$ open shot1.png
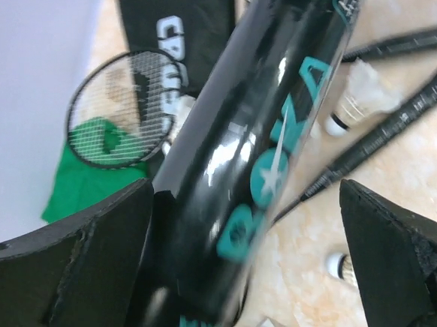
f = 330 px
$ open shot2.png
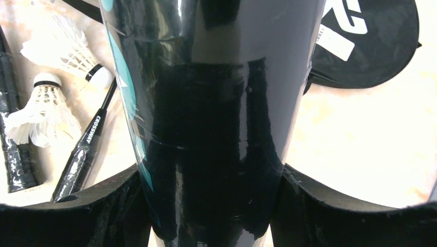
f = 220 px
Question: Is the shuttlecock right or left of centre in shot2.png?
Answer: Left

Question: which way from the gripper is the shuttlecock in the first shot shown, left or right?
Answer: Right

